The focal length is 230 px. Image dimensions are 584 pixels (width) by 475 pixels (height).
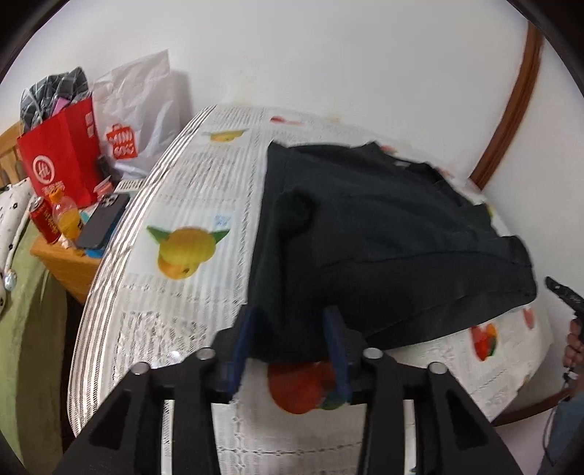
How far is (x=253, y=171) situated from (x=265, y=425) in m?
0.288

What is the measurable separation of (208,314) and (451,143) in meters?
0.821

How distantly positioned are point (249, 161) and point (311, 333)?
259mm

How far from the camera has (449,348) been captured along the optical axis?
7.32 inches

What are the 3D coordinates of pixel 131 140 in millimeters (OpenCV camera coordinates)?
(-369, -264, 381)

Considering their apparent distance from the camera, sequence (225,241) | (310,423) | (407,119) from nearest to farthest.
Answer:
(310,423), (225,241), (407,119)

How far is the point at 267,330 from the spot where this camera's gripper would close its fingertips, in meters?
0.021

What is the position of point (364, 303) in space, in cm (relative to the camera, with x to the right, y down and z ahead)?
(5.3, 3.5, 14.7)

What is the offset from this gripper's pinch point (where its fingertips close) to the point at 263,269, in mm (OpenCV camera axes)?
(-17, -24, 25)

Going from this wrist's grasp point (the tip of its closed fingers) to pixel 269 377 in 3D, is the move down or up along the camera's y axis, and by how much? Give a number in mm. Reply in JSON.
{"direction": "down", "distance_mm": 54}

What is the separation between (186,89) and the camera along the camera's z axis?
42.1 cm

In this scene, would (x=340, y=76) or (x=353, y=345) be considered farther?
(x=340, y=76)

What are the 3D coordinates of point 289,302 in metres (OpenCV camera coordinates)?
(0.001, 0.033, 0.148)

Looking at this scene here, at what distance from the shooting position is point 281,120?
17.11 inches

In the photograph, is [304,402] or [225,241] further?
[225,241]

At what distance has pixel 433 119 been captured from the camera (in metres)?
0.479

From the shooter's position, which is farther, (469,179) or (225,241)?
(469,179)

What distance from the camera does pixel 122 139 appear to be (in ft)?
1.215

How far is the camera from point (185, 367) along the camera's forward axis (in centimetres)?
6.6

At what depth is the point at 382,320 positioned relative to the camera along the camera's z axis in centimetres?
14.7

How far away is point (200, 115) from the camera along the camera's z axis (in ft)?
1.300

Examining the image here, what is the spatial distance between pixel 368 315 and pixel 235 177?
228mm

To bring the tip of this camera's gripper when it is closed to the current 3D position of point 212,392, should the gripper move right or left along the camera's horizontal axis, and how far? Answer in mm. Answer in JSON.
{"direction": "left", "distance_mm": 26}

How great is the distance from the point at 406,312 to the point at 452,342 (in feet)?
0.395

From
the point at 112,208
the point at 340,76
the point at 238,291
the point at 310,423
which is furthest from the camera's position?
the point at 340,76

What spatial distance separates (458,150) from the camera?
1.787 ft

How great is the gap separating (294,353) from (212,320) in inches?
2.66
